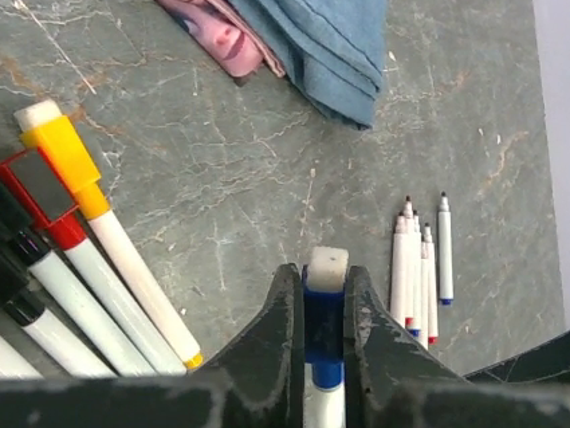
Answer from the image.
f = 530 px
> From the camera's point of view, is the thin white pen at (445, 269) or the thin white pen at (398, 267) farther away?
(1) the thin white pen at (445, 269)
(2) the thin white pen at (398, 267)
(1) the thin white pen at (445, 269)
